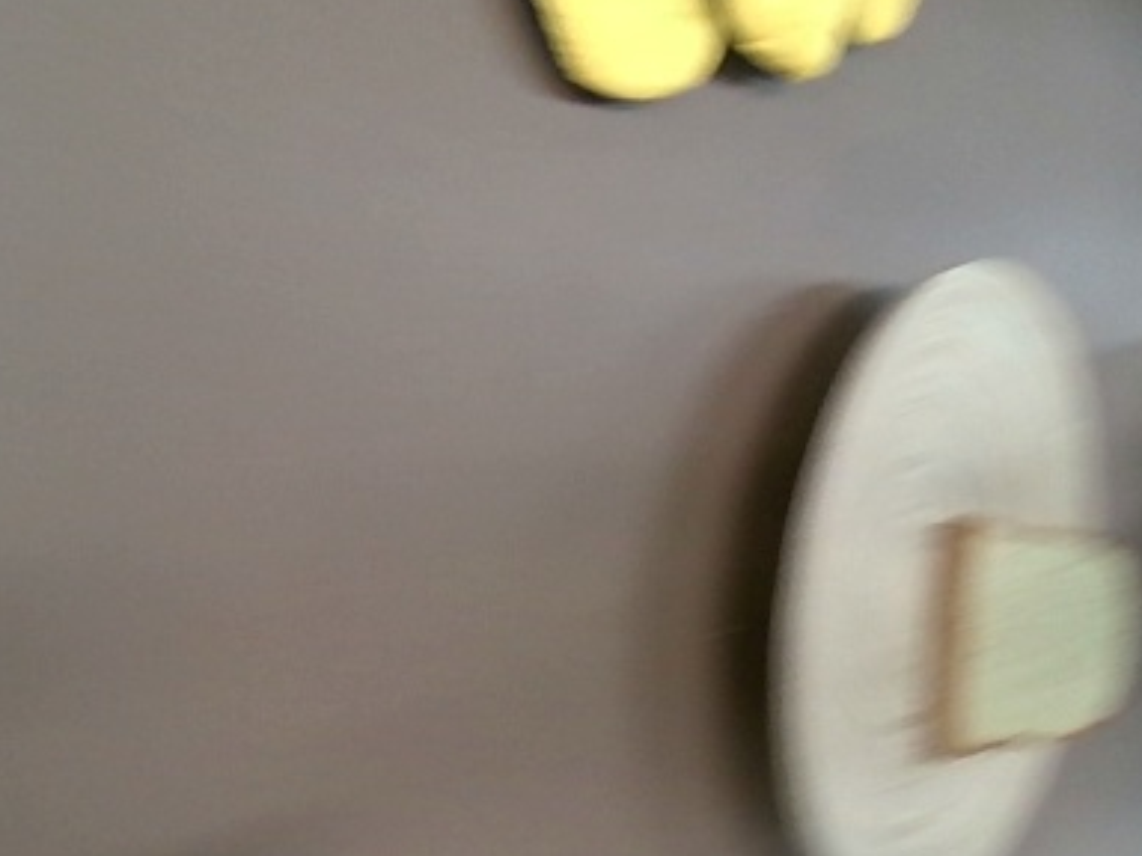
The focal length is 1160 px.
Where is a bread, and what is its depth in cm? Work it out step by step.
Position in the image: (1042, 604)
Endpoints: (1034, 742), (1042, 531)
Size in pixels = sqrt((1042 - 1034)^2 + (742 - 531)^2) = 211 px
True size ≈ 10.8 cm
Distance = focal length * true size / size in pixels = 1160 * 10.8 / 211 = 59.4 cm
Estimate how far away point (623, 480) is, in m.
0.396
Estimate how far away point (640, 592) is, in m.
0.408
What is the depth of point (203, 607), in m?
0.286
